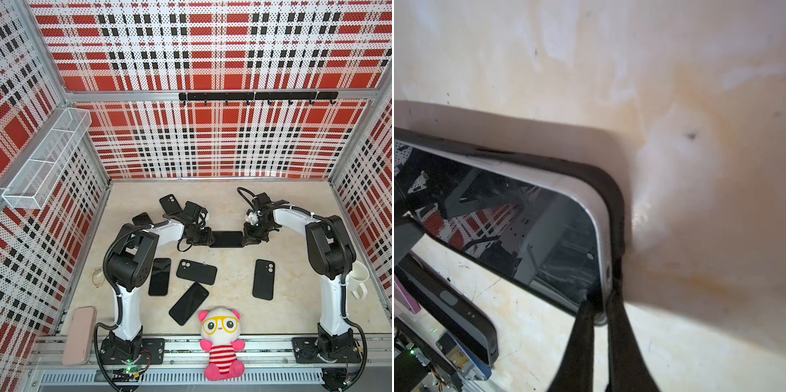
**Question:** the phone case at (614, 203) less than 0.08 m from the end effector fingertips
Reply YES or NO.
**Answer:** YES

